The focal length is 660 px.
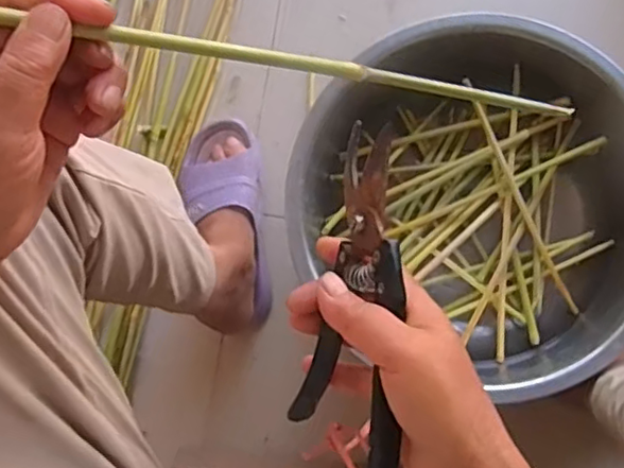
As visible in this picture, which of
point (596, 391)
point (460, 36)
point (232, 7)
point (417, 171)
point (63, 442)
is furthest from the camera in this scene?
point (232, 7)

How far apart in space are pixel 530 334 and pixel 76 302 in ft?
1.552

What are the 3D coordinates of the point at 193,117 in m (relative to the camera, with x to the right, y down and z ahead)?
(-0.145, -0.146, 0.833)

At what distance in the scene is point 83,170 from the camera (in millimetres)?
451

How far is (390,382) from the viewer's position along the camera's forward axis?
30.5 centimetres

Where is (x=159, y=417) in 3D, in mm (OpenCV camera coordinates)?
(-175, 214, 812)

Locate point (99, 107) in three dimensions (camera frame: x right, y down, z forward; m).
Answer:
(-0.094, -0.057, 0.303)

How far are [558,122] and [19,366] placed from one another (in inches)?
23.49

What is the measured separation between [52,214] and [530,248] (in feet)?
1.620

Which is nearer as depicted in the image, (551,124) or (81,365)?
(81,365)

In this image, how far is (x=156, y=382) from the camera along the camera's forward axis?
2.665 ft

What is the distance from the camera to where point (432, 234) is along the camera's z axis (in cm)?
73.2

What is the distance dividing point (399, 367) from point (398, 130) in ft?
1.638

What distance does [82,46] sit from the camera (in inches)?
11.74

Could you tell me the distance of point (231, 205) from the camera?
74.9 cm

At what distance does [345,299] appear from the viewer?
0.325 m

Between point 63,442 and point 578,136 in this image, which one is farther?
point 578,136

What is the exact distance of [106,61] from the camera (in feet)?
0.994

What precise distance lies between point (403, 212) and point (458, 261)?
84mm

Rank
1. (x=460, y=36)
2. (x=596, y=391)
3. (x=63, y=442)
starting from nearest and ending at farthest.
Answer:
(x=63, y=442) < (x=596, y=391) < (x=460, y=36)

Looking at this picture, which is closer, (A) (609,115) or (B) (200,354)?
(A) (609,115)

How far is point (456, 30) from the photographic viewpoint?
667 millimetres
